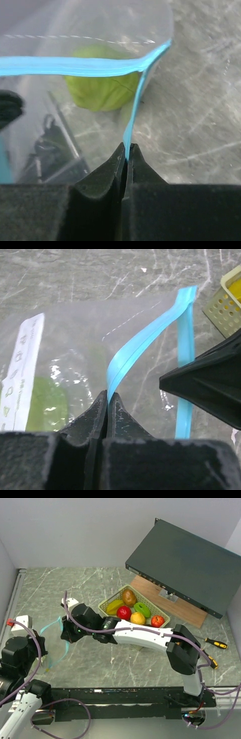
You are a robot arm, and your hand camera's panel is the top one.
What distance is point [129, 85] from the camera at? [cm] About 29.8 cm.
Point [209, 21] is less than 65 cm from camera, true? Yes.
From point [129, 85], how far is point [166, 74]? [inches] Just about 2.4 in.
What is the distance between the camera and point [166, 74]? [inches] Maybe 12.4 in.
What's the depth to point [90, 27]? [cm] Close to 40.5 cm.
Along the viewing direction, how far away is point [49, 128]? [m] Estimated at 0.425 m.
